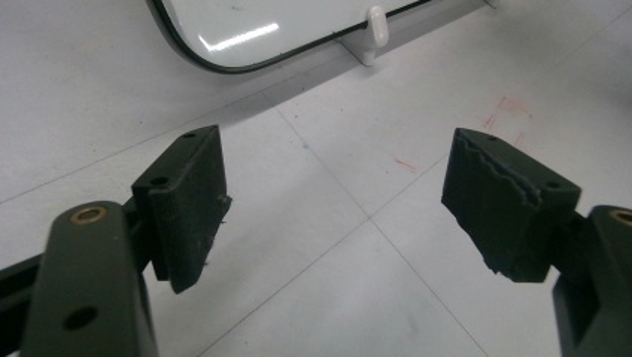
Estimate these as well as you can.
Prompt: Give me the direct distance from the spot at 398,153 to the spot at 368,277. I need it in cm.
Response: Around 7.5 centimetres.

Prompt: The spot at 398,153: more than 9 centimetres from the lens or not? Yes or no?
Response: Yes

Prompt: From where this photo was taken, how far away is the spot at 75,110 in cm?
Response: I'd say 15.3 centimetres.

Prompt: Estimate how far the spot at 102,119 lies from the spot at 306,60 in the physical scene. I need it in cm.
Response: roughly 11.9 centimetres

